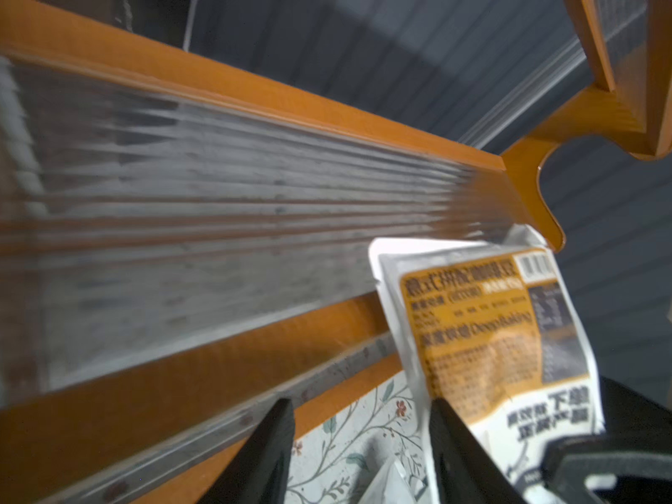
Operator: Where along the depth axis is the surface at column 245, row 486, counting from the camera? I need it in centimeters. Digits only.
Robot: 6.3
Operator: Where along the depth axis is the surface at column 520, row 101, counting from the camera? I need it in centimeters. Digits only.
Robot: 58.6
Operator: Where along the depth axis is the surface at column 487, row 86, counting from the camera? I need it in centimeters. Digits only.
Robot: 54.1
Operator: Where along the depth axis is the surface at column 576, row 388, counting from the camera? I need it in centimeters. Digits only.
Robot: 10.3
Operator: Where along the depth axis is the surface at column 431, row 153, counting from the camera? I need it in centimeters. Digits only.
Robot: 24.2
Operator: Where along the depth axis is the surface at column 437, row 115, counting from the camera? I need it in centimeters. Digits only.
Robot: 56.9
